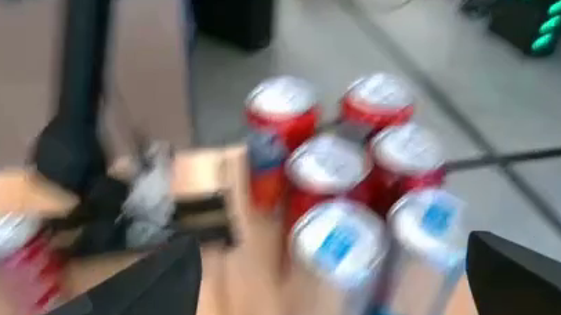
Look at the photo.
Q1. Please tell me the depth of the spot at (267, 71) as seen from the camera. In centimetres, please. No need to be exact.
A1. 263

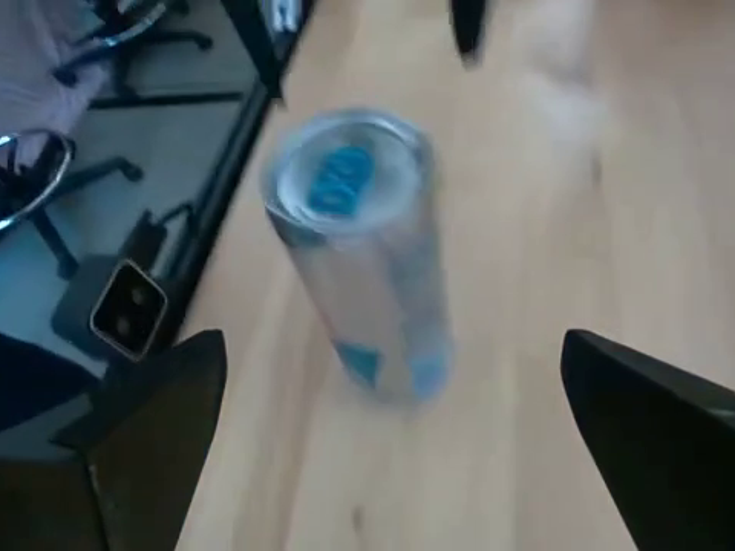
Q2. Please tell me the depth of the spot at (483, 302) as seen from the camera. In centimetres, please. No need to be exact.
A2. 26

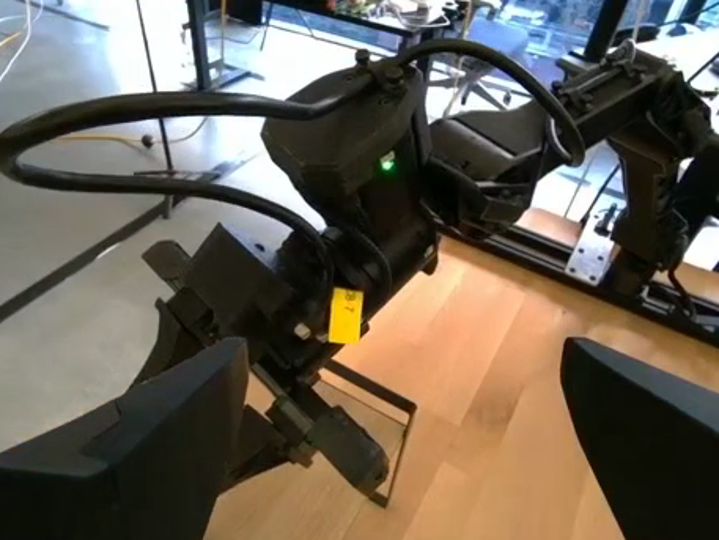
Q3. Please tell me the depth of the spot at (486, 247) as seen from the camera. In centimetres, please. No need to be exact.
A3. 82

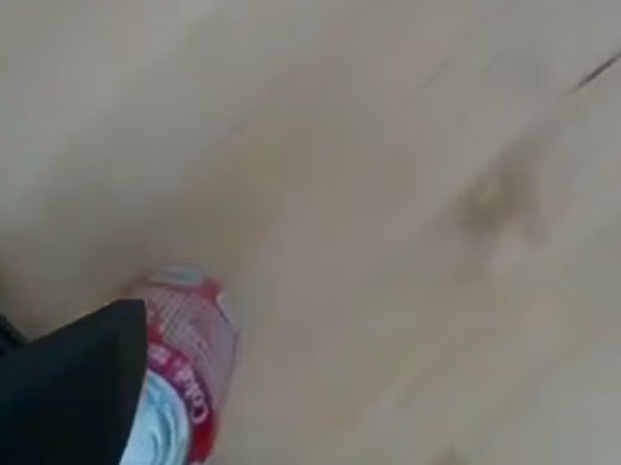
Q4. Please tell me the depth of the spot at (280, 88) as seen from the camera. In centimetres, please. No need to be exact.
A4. 32

